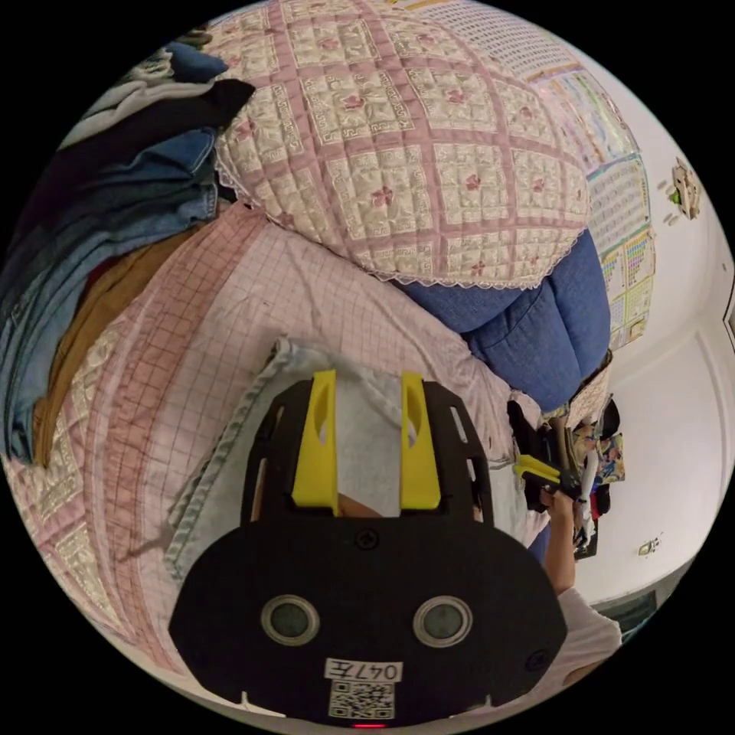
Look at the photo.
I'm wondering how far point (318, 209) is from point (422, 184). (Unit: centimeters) roughly 24.0 centimeters
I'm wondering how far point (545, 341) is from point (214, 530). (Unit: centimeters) roughly 126.7 centimeters
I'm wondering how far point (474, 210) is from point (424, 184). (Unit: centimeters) roughly 14.6 centimeters
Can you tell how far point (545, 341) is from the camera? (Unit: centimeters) Roughly 82.4 centimeters from the viewpoint.
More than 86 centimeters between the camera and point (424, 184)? no
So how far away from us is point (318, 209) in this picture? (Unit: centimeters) Roughly 39.8 centimeters.
